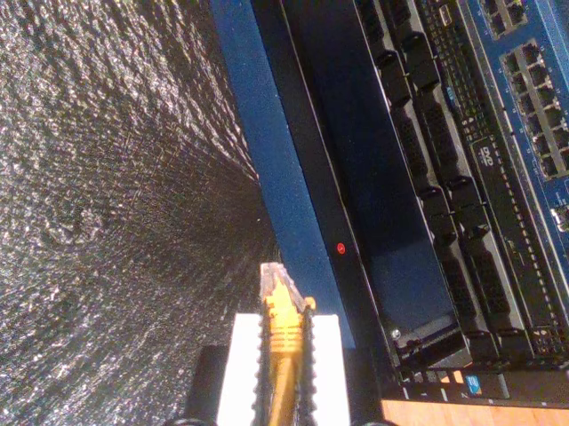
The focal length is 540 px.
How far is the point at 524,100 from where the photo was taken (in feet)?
1.176

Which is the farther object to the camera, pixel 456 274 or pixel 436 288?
pixel 436 288

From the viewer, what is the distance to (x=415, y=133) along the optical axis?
41.3cm

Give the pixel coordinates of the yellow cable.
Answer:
[284,341]

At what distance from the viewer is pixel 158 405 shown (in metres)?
0.374

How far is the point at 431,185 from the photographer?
0.411 m

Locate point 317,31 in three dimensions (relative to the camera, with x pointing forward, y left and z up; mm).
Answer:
(500, -25, 166)

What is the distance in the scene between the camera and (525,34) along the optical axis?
35.0cm

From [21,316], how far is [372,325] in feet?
0.999

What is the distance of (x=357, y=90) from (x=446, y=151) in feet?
0.369

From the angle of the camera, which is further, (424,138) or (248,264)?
(248,264)

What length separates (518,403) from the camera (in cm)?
38.2

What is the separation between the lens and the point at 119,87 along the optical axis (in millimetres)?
414

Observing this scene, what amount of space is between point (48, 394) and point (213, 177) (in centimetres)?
19.7

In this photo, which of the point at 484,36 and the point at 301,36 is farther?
the point at 301,36

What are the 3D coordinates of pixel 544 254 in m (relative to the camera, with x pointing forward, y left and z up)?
(0.359, -0.167, -0.028)

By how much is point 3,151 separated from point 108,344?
0.482 ft

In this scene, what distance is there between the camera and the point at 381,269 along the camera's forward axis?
50.4 centimetres
